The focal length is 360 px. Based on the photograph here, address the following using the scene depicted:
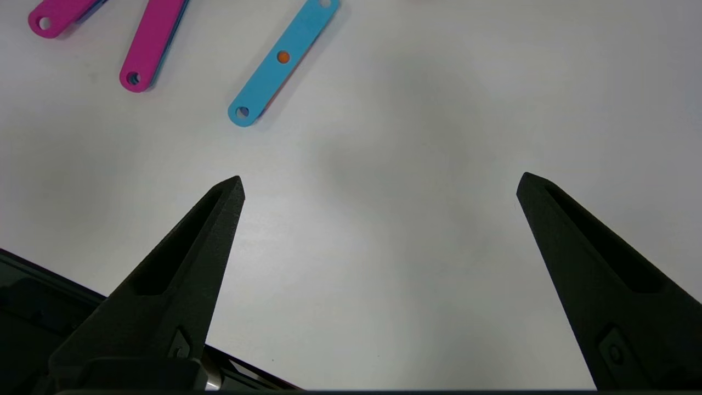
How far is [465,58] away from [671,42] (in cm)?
18.1

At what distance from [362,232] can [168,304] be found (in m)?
0.22

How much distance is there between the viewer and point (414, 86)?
0.28 metres

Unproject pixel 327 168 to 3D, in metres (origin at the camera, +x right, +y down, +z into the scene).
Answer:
(-0.020, -0.026, 0.281)

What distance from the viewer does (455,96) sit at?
0.936 feet

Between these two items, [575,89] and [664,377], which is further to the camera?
[575,89]

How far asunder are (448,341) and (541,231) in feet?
0.72

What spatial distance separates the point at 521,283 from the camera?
304mm

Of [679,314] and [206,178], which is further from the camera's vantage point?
[206,178]

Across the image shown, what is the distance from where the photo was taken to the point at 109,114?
0.26 metres

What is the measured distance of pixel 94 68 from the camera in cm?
25.8

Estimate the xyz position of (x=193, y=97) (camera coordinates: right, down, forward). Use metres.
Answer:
(-0.120, -0.079, 0.266)

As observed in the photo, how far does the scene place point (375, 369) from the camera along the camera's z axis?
29.9cm

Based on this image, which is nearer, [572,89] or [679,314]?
[679,314]

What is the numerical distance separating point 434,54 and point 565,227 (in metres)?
0.22

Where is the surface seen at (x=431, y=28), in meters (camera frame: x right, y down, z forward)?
(0.061, -0.136, 0.279)

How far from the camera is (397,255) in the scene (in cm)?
29.2

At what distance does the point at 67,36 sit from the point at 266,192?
179 mm

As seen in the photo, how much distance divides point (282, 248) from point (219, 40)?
164 millimetres

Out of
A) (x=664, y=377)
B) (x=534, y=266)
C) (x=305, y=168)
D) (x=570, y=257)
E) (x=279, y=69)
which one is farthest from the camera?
(x=534, y=266)

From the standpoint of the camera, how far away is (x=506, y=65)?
28.7 centimetres

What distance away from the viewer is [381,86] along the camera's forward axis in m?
0.28

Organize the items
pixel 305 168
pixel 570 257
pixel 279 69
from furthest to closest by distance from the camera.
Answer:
pixel 305 168 → pixel 279 69 → pixel 570 257
